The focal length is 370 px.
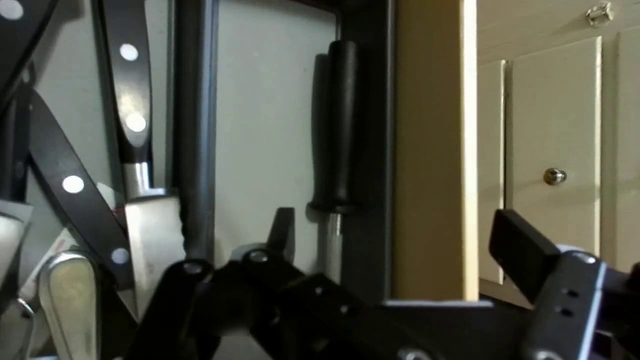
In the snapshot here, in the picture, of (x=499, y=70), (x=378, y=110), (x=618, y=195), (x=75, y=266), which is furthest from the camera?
(x=499, y=70)

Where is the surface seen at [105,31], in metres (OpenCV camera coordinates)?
(-0.103, -0.071, 0.174)

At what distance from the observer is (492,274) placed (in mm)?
749

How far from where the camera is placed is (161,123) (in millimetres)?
205

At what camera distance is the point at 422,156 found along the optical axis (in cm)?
22.0

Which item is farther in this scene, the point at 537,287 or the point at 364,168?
the point at 364,168

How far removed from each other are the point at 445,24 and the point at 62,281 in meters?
0.234

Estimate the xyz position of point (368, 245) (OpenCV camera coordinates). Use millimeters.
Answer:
(31, 43, 246)

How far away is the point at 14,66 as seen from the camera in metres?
0.134

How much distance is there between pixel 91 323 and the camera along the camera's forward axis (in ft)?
0.584

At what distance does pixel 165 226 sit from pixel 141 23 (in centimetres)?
10.2

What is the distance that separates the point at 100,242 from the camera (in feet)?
0.573

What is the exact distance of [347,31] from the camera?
25.6 cm

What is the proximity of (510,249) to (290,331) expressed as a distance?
0.095 m

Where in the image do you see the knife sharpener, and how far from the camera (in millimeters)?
(343, 125), 237 millimeters

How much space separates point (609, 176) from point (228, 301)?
67.5 cm

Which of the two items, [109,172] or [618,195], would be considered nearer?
[109,172]

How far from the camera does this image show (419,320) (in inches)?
3.54
